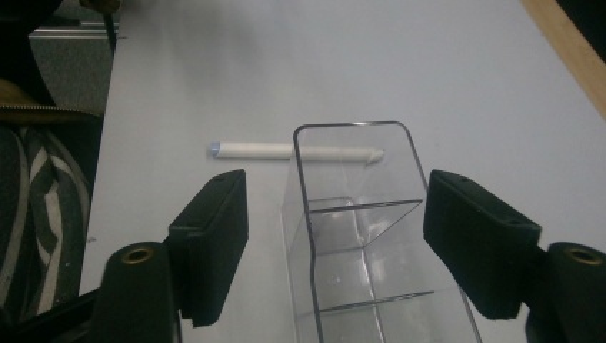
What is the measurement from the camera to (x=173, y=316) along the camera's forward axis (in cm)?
5.1

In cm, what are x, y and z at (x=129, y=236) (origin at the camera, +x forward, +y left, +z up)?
(21.6, 12.1, -4.6)

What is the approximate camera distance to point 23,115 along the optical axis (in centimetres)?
24.9

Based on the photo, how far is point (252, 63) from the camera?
0.999 ft

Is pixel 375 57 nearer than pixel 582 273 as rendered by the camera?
No

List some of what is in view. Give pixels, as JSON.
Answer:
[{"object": "container", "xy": [358, 215]}]

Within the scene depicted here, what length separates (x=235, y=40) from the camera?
31.5 centimetres

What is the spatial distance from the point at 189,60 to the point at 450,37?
0.300 meters

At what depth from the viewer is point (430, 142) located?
0.293m

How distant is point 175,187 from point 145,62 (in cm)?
13.3

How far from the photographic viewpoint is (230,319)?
202 mm

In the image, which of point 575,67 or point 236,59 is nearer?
point 236,59

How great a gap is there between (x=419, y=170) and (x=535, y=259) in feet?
0.269

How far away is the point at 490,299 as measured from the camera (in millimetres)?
79

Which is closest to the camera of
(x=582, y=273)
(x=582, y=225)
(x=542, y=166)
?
(x=582, y=273)

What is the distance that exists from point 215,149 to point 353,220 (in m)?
0.123

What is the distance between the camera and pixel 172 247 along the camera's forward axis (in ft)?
0.223

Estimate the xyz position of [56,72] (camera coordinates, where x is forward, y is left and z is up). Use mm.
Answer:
(982, 784, 316)
